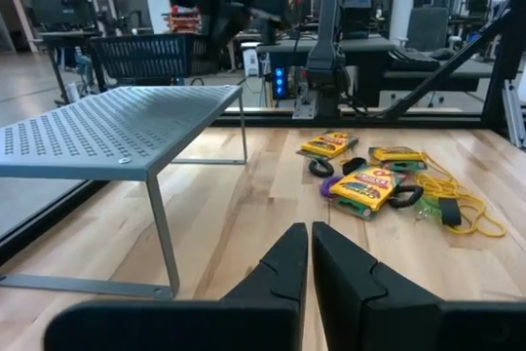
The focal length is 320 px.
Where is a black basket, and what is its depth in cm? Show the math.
Position in the image: (158, 55)
Endpoints: (99, 58), (216, 54)
Size in pixels = sqrt((216 - 99)^2 + (58 - 54)^2) = 117 px
Physical size ≈ 14.9 cm
Distance = focal length * physical size / size in pixels = 320 * 14.9 / 117 = 40.8 cm
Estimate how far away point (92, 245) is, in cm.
37.3
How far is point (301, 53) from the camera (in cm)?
107.4
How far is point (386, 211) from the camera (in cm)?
41.5
